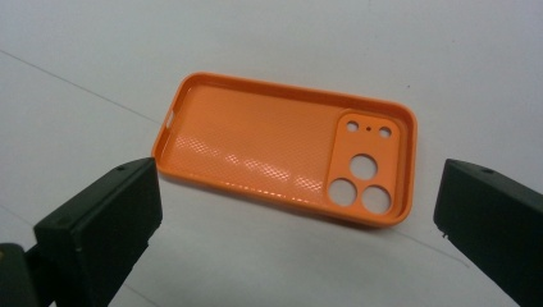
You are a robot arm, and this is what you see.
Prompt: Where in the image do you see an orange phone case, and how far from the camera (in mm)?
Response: (288, 150), 177 mm

